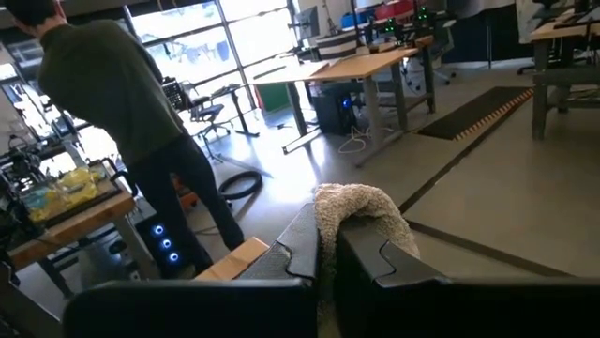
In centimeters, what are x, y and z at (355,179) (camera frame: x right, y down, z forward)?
(51.0, 10.4, 275.2)

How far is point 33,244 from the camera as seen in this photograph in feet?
4.069

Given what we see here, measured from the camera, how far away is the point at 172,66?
481.1 centimetres

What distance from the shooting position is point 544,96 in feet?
7.700

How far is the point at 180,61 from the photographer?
485.1 cm

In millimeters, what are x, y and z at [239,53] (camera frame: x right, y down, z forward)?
(-997, -1932, 5130)

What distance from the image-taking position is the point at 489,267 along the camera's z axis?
1.574 meters

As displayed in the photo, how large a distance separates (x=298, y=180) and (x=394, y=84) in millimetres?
1375

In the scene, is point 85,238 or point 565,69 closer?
point 565,69

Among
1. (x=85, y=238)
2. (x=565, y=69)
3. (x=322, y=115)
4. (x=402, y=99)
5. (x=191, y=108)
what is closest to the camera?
(x=565, y=69)

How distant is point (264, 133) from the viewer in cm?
473.3

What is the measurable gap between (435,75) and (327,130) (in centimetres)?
195.1

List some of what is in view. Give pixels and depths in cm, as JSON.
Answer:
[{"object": "person", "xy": [113, 103], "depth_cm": 142.2}]

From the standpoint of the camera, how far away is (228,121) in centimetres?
482.2

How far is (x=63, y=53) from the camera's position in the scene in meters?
1.309

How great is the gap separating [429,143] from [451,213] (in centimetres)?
110.5

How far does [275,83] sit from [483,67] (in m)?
3.262

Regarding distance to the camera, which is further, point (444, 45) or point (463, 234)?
point (444, 45)
